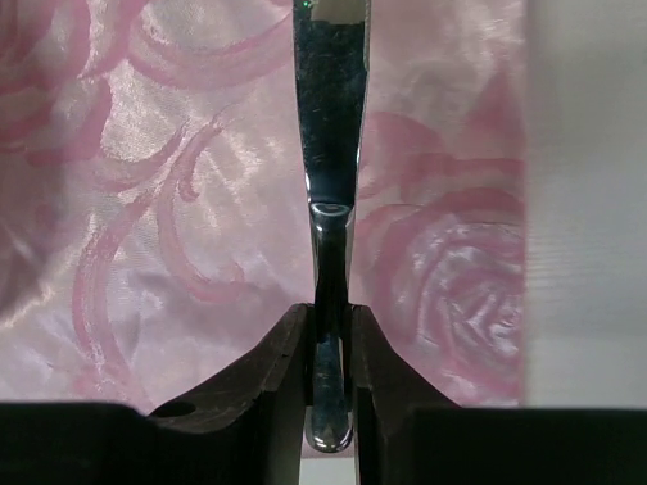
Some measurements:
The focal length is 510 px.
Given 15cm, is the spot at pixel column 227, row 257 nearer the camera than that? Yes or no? no
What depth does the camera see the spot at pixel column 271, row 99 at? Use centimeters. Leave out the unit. 16.8
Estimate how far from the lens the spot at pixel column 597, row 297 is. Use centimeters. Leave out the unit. 19.2
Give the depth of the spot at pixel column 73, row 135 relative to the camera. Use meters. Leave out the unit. 0.183
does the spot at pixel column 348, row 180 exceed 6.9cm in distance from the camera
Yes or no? yes
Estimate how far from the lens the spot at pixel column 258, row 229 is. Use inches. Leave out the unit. 7.4
